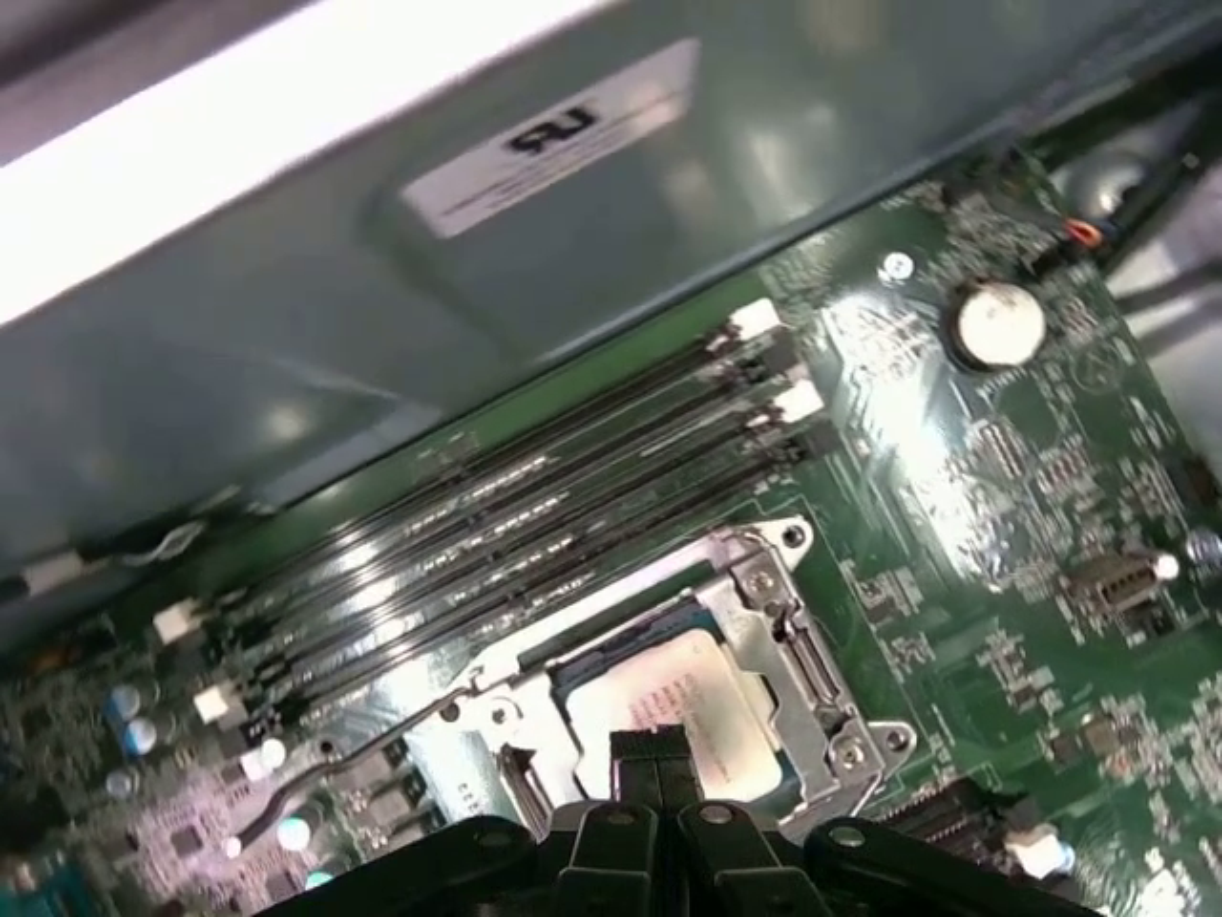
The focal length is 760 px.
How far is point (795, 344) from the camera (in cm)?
18.4
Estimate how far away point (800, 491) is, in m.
0.184
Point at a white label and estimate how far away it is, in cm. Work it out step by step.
Position in the image: (634, 104)
Edges: (421, 214), (693, 71)
Size in pixels = √((693 − 421)² + (214 − 71)²) = 307 px
Actual size ≈ 3.0 cm
Depth = focal length × actual size ÷ size in pixels = 760 × 3.0 ÷ 307 = 7.4 cm
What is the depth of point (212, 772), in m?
0.187
